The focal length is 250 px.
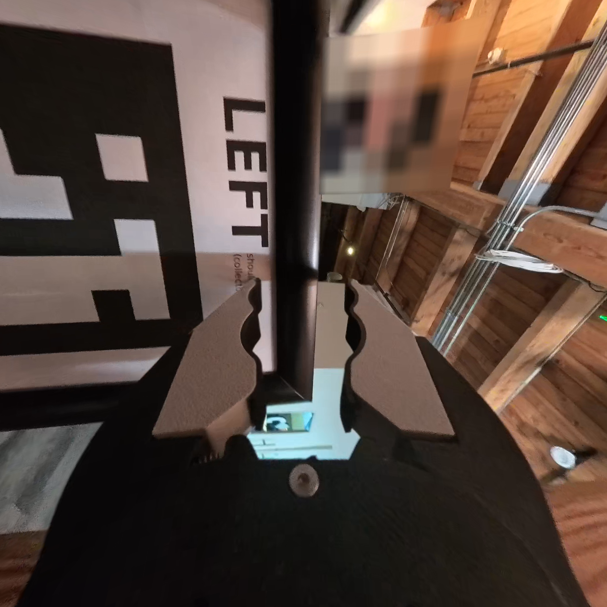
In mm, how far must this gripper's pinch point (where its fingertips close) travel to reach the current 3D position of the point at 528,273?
2872

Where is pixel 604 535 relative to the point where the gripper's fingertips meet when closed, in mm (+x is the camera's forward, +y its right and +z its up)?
(42, 230, -192)

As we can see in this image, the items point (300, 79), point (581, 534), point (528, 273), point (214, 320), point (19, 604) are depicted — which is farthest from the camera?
point (528, 273)

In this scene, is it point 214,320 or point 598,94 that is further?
point 598,94

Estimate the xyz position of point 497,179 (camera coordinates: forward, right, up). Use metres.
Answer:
(2.438, 1.856, 1.191)

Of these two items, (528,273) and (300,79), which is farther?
(528,273)

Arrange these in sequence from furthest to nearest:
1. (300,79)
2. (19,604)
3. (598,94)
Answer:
(598,94)
(300,79)
(19,604)

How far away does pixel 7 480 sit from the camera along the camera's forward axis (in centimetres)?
128.1

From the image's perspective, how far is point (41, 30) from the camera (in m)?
0.10

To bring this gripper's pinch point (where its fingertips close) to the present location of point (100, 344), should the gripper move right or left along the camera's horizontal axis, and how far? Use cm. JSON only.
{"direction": "left", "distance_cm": 11.8}

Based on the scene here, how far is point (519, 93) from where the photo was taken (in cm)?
210.4

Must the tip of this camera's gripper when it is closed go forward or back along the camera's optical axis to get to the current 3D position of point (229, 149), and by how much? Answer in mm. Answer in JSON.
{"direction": "back", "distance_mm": 24}

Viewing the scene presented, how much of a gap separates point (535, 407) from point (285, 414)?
247.9 cm

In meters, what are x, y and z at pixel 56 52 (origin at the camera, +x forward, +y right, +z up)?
(0.107, -0.104, 0.105)

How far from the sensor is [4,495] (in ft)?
4.16

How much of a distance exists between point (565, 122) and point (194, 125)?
231.9 centimetres

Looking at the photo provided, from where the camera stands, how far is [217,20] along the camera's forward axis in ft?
0.37

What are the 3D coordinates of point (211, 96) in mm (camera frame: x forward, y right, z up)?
(120, -43, 98)

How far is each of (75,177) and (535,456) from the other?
3.12 m

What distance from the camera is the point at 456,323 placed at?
2.39 metres

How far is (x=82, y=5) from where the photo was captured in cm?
10.4

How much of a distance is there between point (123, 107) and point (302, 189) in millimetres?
89

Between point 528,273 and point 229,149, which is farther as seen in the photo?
point 528,273

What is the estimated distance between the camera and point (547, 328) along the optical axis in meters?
1.85

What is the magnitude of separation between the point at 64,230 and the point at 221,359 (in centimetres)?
11.5

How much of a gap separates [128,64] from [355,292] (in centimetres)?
14.2

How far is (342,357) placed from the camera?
2979 mm
